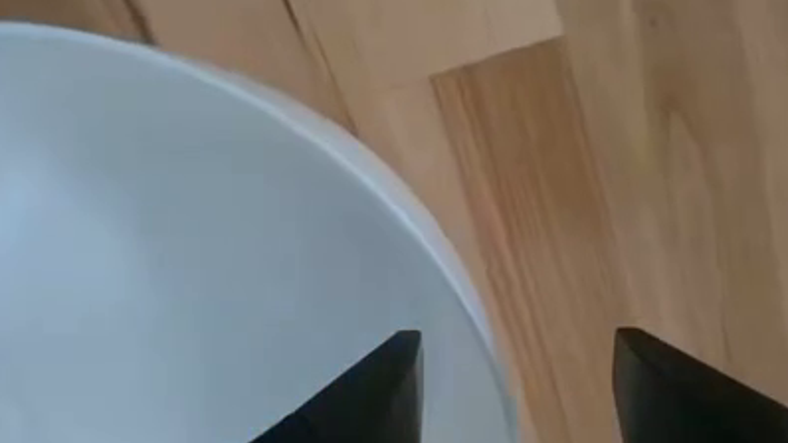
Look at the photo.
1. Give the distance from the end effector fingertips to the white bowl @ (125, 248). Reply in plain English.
About 0.107m.
